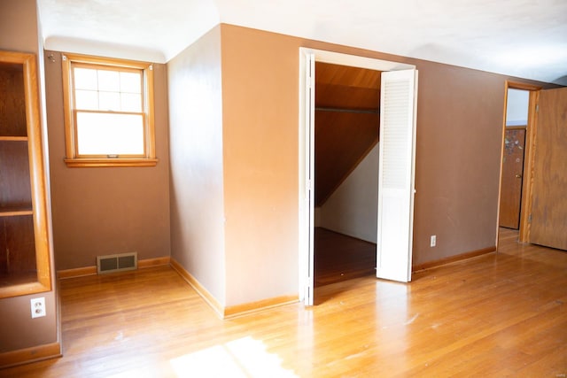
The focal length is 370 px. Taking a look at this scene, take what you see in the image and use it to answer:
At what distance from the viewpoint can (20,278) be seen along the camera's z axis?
2.37 metres

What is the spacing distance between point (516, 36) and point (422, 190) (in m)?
1.67

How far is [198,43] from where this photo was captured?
3.21 metres

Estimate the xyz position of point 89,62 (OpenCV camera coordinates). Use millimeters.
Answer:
(-1932, -1264, 3732)

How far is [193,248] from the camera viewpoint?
3582 mm

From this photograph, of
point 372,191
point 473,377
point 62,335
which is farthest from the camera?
point 372,191

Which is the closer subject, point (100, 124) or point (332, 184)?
point (100, 124)

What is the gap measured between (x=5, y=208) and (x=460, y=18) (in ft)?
11.6

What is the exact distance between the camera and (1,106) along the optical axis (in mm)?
2379

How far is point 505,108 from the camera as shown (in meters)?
4.64

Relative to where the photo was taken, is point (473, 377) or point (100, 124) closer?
point (473, 377)

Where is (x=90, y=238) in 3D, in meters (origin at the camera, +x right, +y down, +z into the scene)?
(-2.00, 0.52, 3.88)

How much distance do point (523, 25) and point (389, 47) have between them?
1095 mm

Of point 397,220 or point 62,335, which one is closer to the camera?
point 62,335

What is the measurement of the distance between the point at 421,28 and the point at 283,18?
1.25 metres

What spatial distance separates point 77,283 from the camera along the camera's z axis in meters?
3.65

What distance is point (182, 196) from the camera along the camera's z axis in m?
3.84

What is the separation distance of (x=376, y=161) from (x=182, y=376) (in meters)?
3.88

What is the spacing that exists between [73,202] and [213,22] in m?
2.33

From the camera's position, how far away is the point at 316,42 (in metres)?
3.15

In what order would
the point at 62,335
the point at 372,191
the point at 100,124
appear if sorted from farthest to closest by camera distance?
1. the point at 372,191
2. the point at 100,124
3. the point at 62,335

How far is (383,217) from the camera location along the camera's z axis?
3754 mm

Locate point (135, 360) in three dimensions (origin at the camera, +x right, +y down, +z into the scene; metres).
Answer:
(-0.93, 1.08, 2.35)
